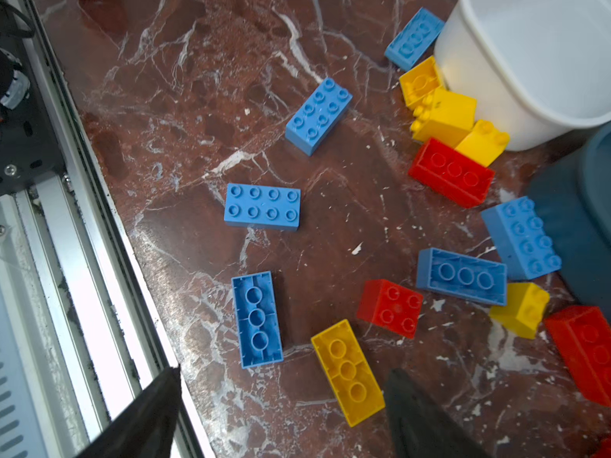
(1) The point at (498, 269) or the upturned yellow lego at (346, 372): which one is farther away from the camera? Answer in a sentence.
Solution: The point at (498, 269) sits farther back.
(2) Can you tell if the upturned blue lego at (257, 319) is closer to the camera than the point at (334, 122)?
Solution: Yes.
(3) What is the depth value of the point at (532, 208) (m)? Answer in a sentence.
Solution: The camera is 0.249 meters from the point at (532, 208).
(4) how far the upturned blue lego at (257, 319) from the upturned yellow lego at (346, 372)
Use m. Tell me briefly.
Solution: About 0.079 meters apart.
(5) Distance of the point at (209, 319) from the lens (m)? Answer in a sentence.
Solution: It's about 0.217 meters away.
(6) Depth to the point at (36, 247), please. Use m. Tell me briefly.
Solution: 0.207 meters.
